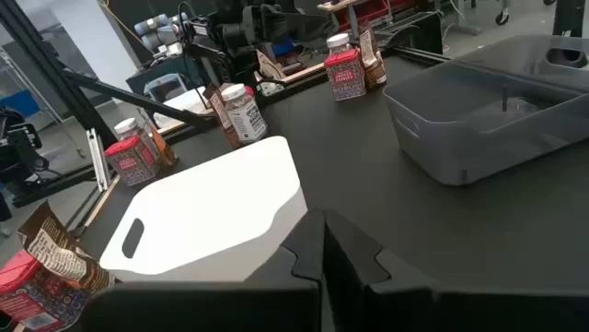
**Question:** Depth order question: does the spot at pixel (144, 150) come after the spot at pixel (439, 130) going away from the camera?
A: No
B: Yes
**Answer:** B: Yes

**Question:** Let me know the depth of the spot at pixel (258, 181).
A: 27 inches
B: 7 inches
C: 14 inches
**Answer:** C: 14 inches

**Question:** Along the viewing direction, how far away is the spot at pixel (350, 135)?
A: 178 inches
B: 84 inches
C: 19 inches
D: 40 inches
**Answer:** C: 19 inches

**Question:** i need the depth for the spot at pixel (455, 203)
A: 12 inches
B: 5 inches
C: 2 inches
**Answer:** A: 12 inches

